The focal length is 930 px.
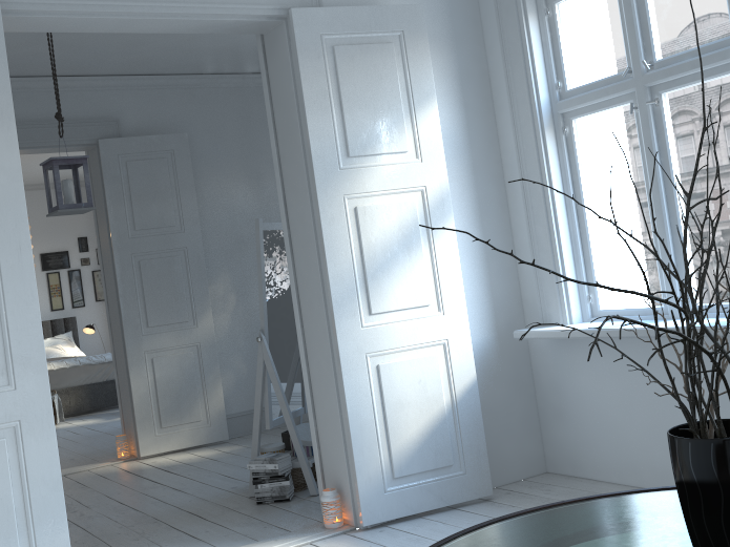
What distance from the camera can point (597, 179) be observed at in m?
4.39

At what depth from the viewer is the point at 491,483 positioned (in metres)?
4.40

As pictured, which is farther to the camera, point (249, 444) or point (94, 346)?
point (94, 346)

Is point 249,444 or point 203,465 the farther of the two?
point 249,444

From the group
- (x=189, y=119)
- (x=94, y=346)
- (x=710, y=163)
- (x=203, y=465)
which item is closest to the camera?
(x=710, y=163)

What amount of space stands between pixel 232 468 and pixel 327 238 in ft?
7.76

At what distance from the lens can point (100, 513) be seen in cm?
514

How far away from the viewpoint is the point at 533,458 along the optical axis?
4.76m

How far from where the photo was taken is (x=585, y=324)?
4347 mm

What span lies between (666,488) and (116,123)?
536 cm

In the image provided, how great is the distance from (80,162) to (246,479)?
2114 millimetres

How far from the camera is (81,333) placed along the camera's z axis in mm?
12100

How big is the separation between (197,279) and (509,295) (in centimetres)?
292

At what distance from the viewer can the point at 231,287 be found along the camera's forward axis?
23.7ft

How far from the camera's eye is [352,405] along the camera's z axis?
13.6 feet

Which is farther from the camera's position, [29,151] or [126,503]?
[29,151]

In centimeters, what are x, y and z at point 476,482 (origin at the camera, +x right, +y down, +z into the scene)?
(51, 96, 437)

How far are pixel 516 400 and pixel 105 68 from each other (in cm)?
378

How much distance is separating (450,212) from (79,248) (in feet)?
28.9

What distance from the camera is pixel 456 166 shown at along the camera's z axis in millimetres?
4639

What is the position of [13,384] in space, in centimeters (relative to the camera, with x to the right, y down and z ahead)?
(-129, 41, 337)

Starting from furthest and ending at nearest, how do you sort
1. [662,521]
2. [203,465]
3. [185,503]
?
1. [203,465]
2. [185,503]
3. [662,521]

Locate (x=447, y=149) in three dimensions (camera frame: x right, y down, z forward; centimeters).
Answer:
(41, -61, 462)
